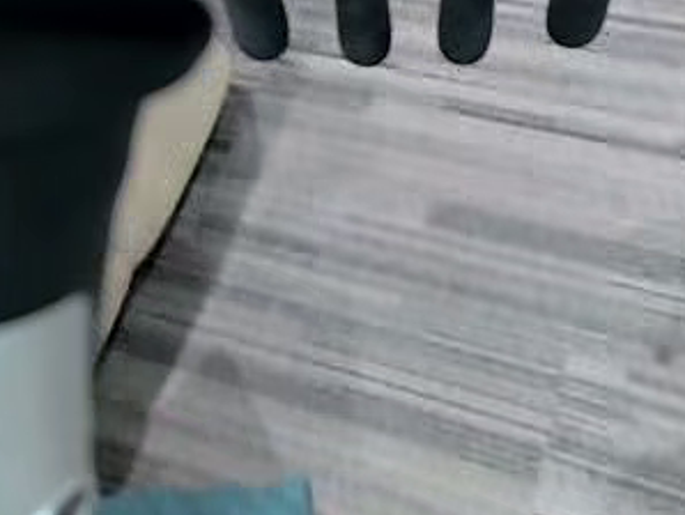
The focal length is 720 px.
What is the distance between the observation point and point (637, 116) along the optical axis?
588mm

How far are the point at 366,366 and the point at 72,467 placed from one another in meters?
0.500

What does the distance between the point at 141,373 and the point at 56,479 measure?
57.0cm

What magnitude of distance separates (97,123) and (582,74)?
616 mm

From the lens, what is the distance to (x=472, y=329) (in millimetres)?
563

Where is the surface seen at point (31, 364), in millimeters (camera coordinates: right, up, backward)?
(-28, -10, -72)

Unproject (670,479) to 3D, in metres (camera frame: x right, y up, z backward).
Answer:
(0.226, -0.152, -0.498)

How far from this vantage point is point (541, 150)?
1.964ft

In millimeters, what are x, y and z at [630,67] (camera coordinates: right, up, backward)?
(255, 167, -604)

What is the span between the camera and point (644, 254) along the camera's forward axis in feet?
1.798

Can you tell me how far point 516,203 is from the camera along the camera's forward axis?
58.8 centimetres

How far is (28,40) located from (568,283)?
53.9 cm

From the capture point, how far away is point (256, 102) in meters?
0.688

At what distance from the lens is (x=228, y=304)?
62.7 cm

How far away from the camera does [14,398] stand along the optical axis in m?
0.073

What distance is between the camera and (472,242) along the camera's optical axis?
1.922ft

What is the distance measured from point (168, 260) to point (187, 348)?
0.082 metres

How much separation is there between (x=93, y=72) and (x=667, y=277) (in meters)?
0.550
